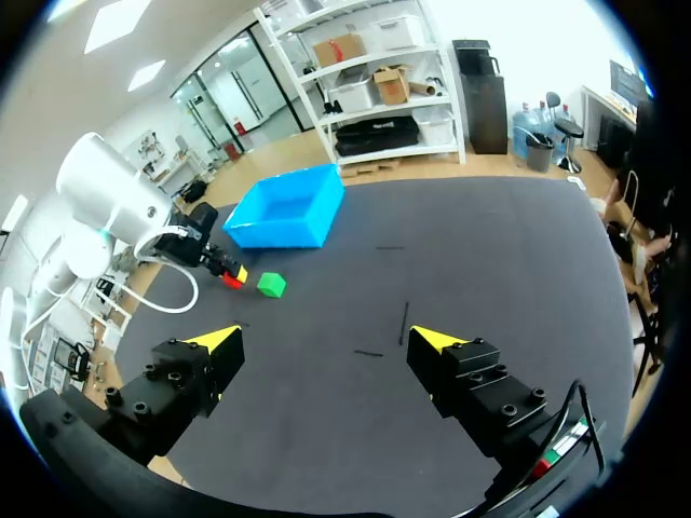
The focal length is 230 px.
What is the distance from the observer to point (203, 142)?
13.043 ft

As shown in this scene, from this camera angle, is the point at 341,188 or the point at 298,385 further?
the point at 341,188

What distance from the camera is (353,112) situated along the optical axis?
58.60 inches

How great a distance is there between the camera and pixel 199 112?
347.6 cm

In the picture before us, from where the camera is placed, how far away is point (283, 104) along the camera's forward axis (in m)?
3.243

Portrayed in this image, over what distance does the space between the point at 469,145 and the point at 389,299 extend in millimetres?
2031

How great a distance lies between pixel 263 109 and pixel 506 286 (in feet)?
14.188

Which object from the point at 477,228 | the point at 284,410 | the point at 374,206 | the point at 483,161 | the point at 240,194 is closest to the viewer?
the point at 284,410

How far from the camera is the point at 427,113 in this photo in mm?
1497

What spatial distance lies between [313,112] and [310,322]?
1.797 metres

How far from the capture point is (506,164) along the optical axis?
1311 mm

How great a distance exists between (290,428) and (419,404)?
157 mm

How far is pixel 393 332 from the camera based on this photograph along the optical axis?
26.0 centimetres

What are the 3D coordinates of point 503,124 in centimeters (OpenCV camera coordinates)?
(132.1, -98.9, 119.7)

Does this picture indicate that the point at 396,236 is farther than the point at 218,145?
No

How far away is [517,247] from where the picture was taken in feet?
0.826

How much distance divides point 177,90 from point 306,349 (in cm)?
566.0

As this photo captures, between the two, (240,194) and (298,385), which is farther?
(240,194)

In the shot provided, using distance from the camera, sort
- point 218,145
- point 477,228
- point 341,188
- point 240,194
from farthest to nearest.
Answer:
point 218,145, point 240,194, point 341,188, point 477,228

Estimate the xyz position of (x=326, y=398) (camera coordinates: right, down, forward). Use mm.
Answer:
(-8, 176, 233)

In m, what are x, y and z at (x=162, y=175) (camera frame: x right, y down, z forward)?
(-3.502, -1.569, 3.530)

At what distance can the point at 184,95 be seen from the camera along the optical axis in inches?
126.68

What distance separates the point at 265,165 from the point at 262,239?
9.835ft
